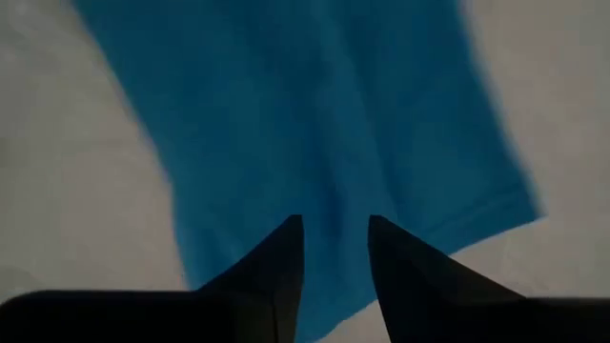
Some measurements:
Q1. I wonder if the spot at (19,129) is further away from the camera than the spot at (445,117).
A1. Yes.

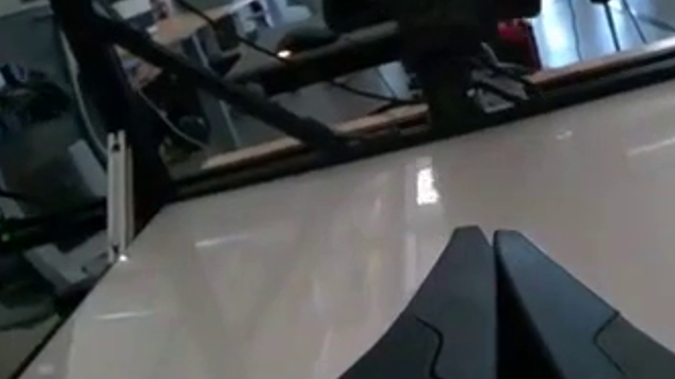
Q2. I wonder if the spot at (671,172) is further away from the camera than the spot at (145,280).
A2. No.

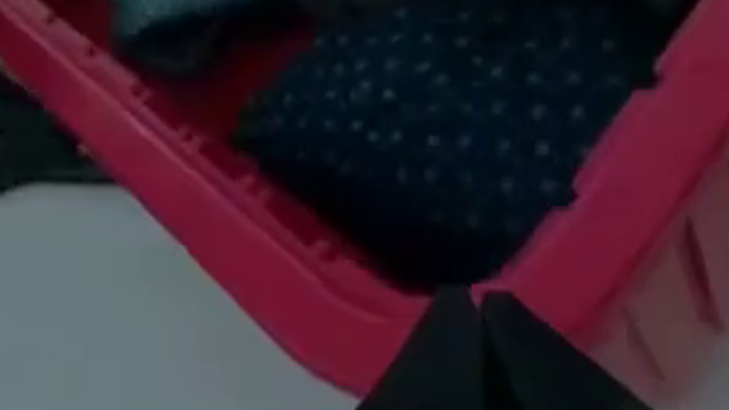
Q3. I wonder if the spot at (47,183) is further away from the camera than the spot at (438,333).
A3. Yes.

